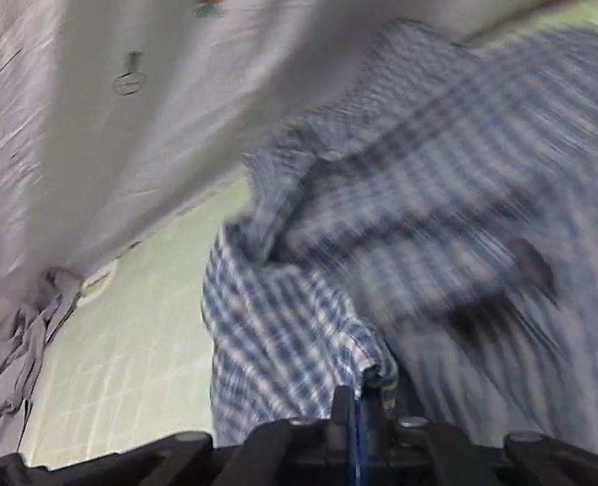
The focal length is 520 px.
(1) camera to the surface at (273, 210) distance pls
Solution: Around 335 mm
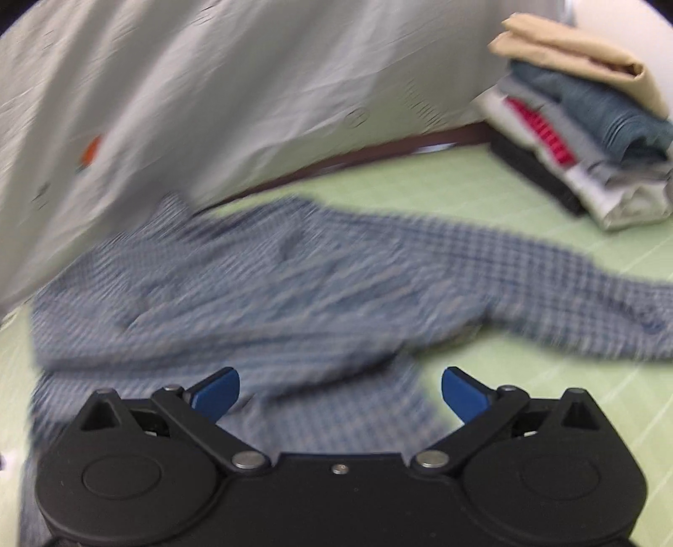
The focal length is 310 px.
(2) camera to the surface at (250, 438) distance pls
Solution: Around 183 mm
